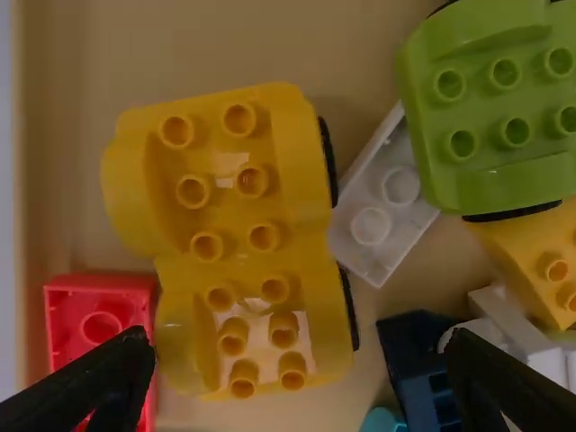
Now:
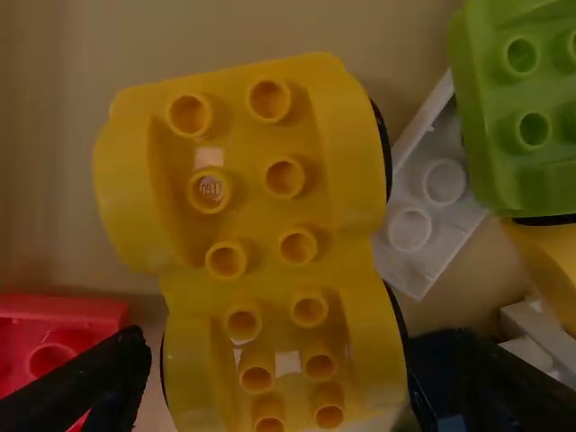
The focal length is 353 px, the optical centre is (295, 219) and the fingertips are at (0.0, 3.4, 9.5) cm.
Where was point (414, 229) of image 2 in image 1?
[375, 226]
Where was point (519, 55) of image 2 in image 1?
[451, 83]
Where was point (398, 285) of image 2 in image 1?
[360, 274]
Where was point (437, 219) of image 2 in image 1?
[396, 217]
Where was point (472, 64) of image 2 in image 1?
[412, 91]
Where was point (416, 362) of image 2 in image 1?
[385, 338]
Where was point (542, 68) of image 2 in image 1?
[467, 95]
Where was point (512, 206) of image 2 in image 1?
[451, 207]
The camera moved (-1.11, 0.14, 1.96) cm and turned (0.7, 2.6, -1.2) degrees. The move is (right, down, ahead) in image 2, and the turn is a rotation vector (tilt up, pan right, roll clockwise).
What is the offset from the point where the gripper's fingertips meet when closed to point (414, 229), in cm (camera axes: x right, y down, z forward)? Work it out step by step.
Same point in image 1: (375, 226)
Lens distortion: small
Without the rotation = (375, 226) rotated by (-0.7, -2.6, 1.2) degrees = (358, 232)
Parallax in x = 358 - 414 = -56 px
Pixels from centre = 358 - 295 = 63 px
Depth = (focal length * move right - pixels from centre * move ahead) / parallax = (353 * (-1.11) - 63 * 1.96) / (-56) = (-391.83 - 123.48) / (-56) = -515.31 / (-56) = 9.2 cm
Right of the camera = (x - centre x) * depth / focal length = (414 - 295) * 9.2 / 353 = 3.1 cm
Down from the camera = (y - centre y) * depth / focal length = (229 - 219) * 9.2 / 353 = 0.3 cm
Offset = (right, down, depth) - fingertips = (3.1, 0.3, 9.2) - (0.0, 3.4, 9.5) = (3.1, -3.1, -0.3) cm
Between the fingers? no
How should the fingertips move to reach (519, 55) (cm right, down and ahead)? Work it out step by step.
Same point in image 1: (451, 83)
Lens distortion: small
Without the rotation = (451, 83) rotated by (-0.7, -2.6, 1.2) degrees = (434, 93)
Parallax in x = 434 - 519 = -85 px
Pixels from centre = 434 - 295 = 139 px
Depth = (focal length * move right - pixels from centre * move ahead) / parallax = (353 * (-1.11) - 139 * 1.96) / (-85) = (-391.83 - 272.44) / (-85) = -664.27 / (-85) = 7.8 cm
Right of the camera = (x - centre x) * depth / focal length = (519 - 295) * 7.8 / 353 = 4.9 cm
Down from the camera = (y - centre y) * depth / focal length = (55 - 219) * 7.8 / 353 = -3.6 cm
Offset = (right, down, depth) - fingertips = (4.9, -3.6, 7.8) - (0.0, 3.4, 9.5) = (4.9, -7.0, -1.7) cm
Between the fingers? no
